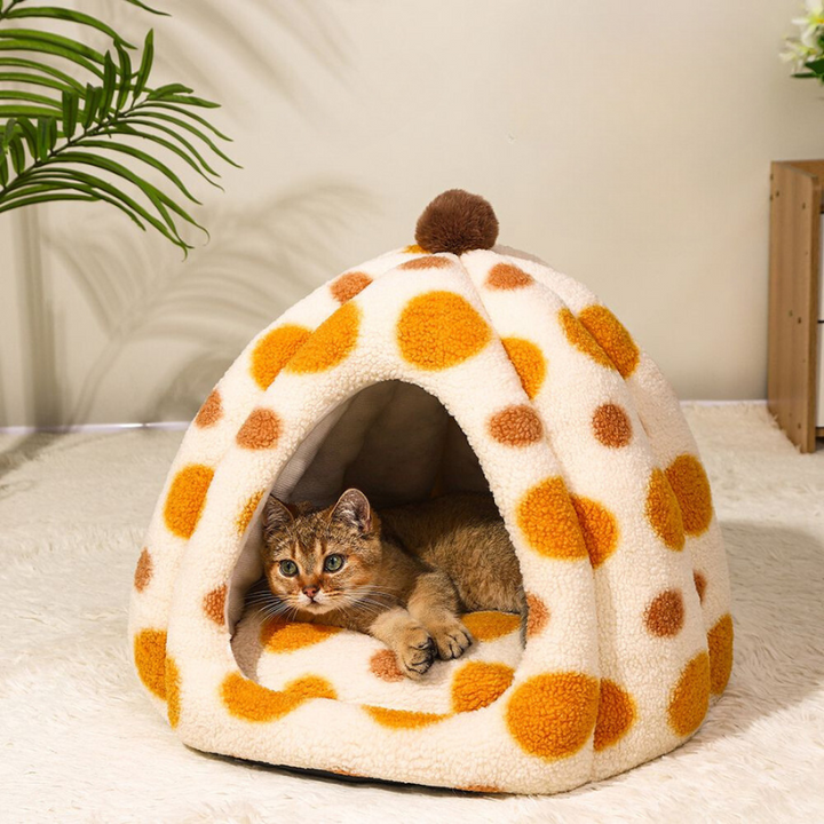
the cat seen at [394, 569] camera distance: 1.3m.
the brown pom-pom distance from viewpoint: 1.3m.
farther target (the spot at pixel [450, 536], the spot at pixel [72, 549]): The spot at pixel [72, 549].
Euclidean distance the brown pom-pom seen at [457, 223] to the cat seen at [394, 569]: 0.3m.
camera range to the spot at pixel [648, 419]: 1.2m.
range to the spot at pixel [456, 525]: 1.4m.
